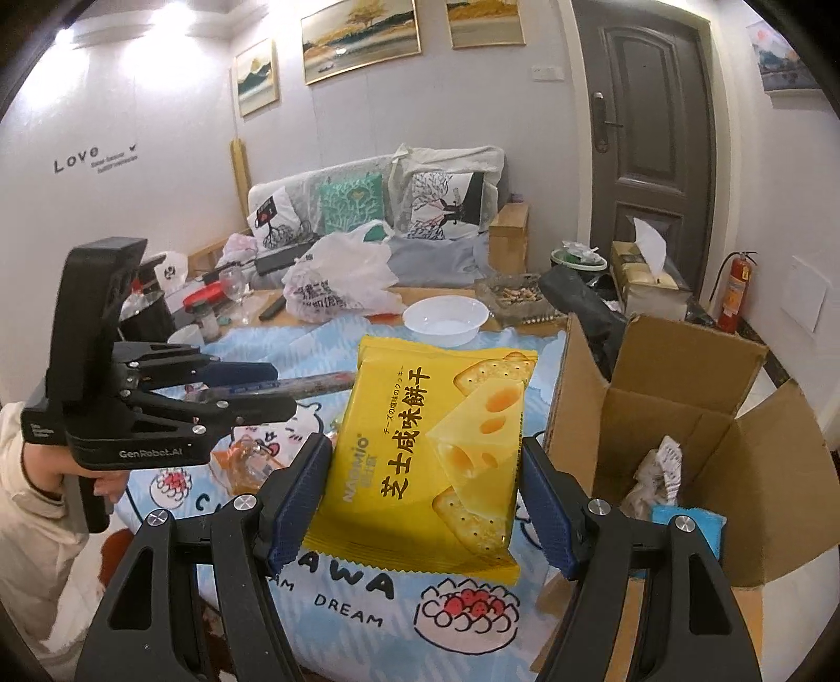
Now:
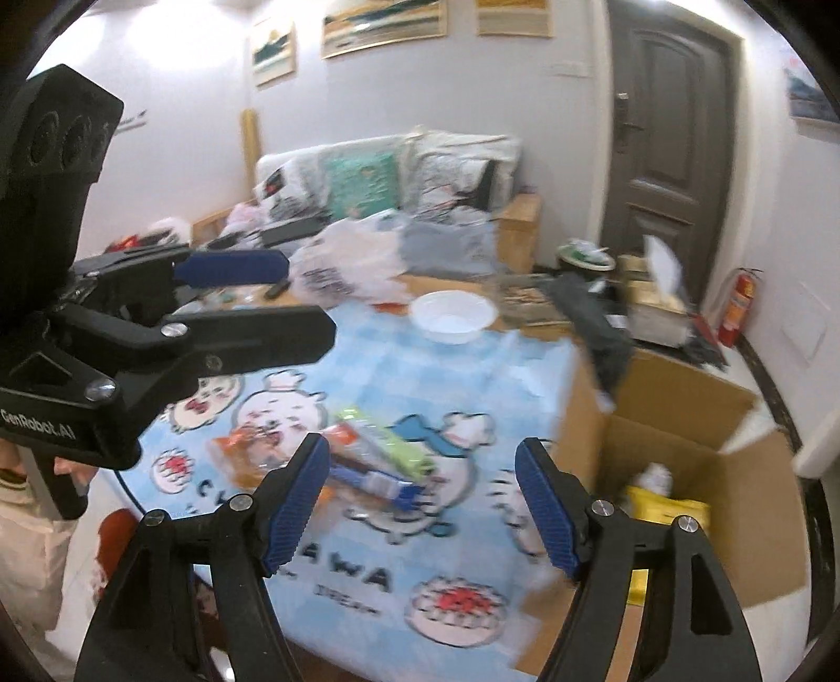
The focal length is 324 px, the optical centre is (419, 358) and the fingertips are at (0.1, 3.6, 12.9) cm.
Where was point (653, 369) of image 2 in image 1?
[651, 332]
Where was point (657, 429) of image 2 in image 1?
[663, 398]
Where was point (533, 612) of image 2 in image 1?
[551, 610]
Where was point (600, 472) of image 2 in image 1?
[604, 456]
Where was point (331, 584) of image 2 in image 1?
[331, 593]
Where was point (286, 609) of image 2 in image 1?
[285, 620]
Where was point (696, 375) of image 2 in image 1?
[698, 333]
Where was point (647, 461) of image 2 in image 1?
[656, 435]
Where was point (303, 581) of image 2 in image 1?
[302, 590]
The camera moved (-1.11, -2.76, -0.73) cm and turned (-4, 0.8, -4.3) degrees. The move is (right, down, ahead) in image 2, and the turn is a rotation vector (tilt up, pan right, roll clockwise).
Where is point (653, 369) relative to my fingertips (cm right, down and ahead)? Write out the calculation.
In image 1: (651, 332)
Lens distortion: too large to triangulate
Depth ≈ 19.4 cm
Right of the camera ≈ 17.4 cm
Down from the camera ≈ 0.9 cm
From the fingertips = (right, down, depth) - fingertips = (17.4, 0.9, 19.4) - (0.1, 3.6, 12.9) = (17.3, -2.7, 6.5) cm
If I closed now, would that point be between the fingertips? no
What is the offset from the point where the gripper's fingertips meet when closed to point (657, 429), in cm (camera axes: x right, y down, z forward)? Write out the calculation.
In image 1: (663, 398)
Lens distortion: too large to triangulate
Depth ≈ 21.4 cm
Right of the camera ≈ 20.1 cm
Down from the camera ≈ 6.0 cm
From the fingertips = (right, down, depth) - fingertips = (20.1, 6.0, 21.4) - (0.1, 3.6, 12.9) = (20.0, 2.4, 8.5) cm
If I closed now, would that point be between the fingertips? no
